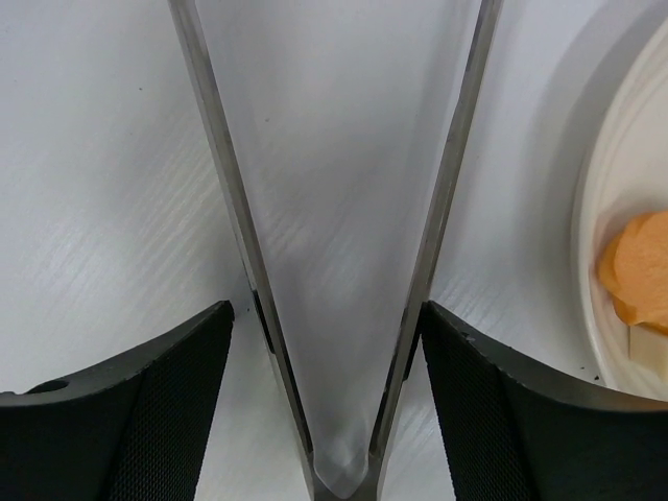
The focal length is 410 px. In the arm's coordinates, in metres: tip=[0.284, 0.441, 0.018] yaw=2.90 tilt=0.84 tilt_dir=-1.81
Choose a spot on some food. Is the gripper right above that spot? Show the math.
Food: at (631, 268)
Going straight down, the gripper lands at: (323, 308)
Offset right in the picture ≈ 0.102 m
Offset up in the picture ≈ 0.017 m
Picture right, in the arm's axes = (cos(yaw), sin(yaw)) = (cos(2.90), sin(2.90)) = (-0.971, 0.239)
Picture up, in the arm's axes = (-sin(yaw), cos(yaw)) = (-0.239, -0.971)
Move = offset right * picture right + offset up * picture up = 0.102 * (-0.971, 0.239) + 0.017 * (-0.239, -0.971) = (-0.103, 0.008) m
Goal = tip + move = (0.284, 0.441) + (-0.103, 0.008) = (0.181, 0.449) m
Length of the move = sqrt((-0.103)^2 + 0.008^2) = 0.103 m
Lined up (within 0.02 m)? 0.103 >= 0.02, so no
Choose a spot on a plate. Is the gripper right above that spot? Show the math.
Plate: at (622, 185)
Going straight down, the gripper lands at: (323, 308)
Offset right in the picture ≈ 0.104 m
Offset up in the picture ≈ 0.045 m
Picture right, in the arm's axes = (cos(yaw), sin(yaw)) = (cos(2.90), sin(2.90)) = (-0.971, 0.239)
Picture up, in the arm's axes = (-sin(yaw), cos(yaw)) = (-0.239, -0.971)
Move = offset right * picture right + offset up * picture up = 0.104 * (-0.971, 0.239) + 0.045 * (-0.239, -0.971) = (-0.112, -0.019) m
Goal = tip + move = (0.284, 0.441) + (-0.112, -0.019) = (0.172, 0.422) m
Length of the move = sqrt((-0.112)^2 + (-0.019)^2) = 0.114 m
Lined up (within 0.02 m)? 0.114 >= 0.02, so no
